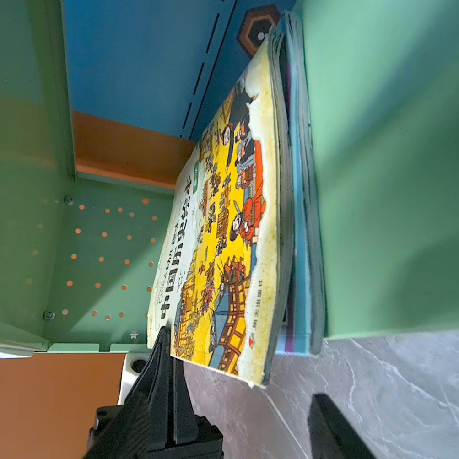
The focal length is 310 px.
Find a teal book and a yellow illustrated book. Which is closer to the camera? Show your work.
Teal book: pixel (302, 206), depth ≈ 15.3 cm
Yellow illustrated book: pixel (226, 233), depth ≈ 20.4 cm
Comparison: 15.3 < 20.4
Answer: teal book
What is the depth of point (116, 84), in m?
0.324
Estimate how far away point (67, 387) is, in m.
0.734
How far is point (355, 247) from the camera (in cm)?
12.8
